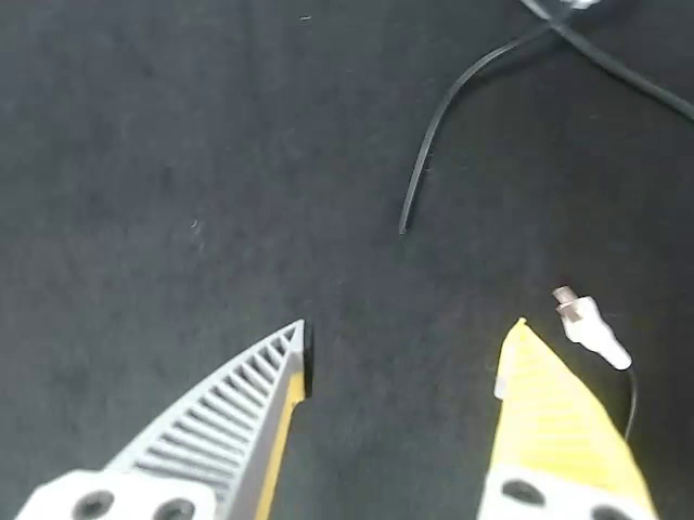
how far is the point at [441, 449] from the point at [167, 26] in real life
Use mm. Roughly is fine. 252 mm
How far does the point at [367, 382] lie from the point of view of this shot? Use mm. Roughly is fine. 259 mm
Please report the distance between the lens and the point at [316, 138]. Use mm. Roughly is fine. 237 mm
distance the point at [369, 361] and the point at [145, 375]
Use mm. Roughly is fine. 121 mm
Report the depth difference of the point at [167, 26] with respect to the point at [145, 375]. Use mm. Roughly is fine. -36 mm
